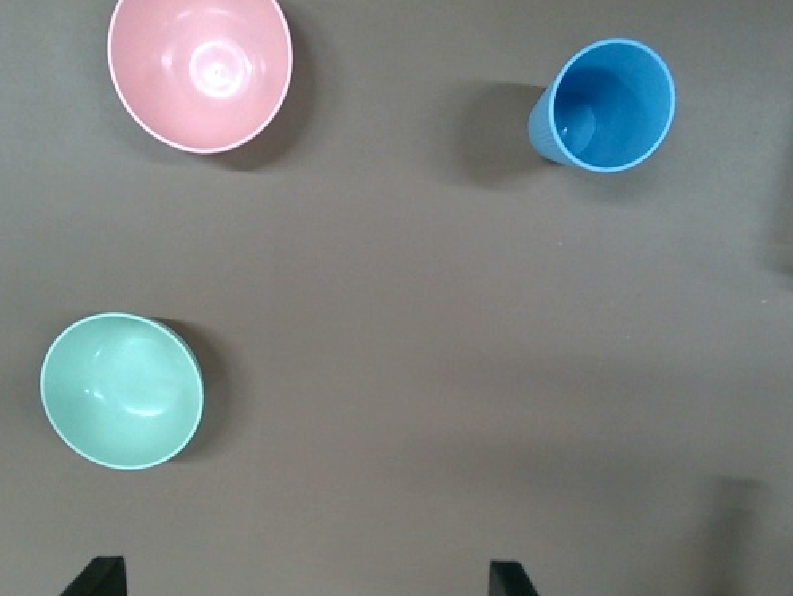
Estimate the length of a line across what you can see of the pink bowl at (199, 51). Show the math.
True size ≈ 13.5 cm
Opposite edges: (109, 58), (292, 58)
Apparent size = 292 − 109 = 183 px
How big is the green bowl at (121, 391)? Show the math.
True size ≈ 13.2 cm
Opposite edges: (40, 391), (203, 391)
Apparent size = 203 − 40 = 163 px
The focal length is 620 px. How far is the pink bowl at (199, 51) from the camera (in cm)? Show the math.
Distance = focal length × true size / apparent size = 620 × 13.5 / 183 = 45.7 cm
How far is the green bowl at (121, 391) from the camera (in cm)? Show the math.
Distance = focal length × true size / apparent size = 620 × 13.2 / 163 = 50.2 cm
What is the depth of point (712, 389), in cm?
55.1
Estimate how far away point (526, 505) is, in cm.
58.0
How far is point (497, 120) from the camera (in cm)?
50.5
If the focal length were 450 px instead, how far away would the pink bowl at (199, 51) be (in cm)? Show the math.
Distance = focal length × true size / apparent size = 450 × 13.5 / 183 = 33.2 cm
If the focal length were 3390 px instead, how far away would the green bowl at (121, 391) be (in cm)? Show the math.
Distance = focal length × true size / apparent size = 3390 × 13.2 / 163 = 274.5 cm
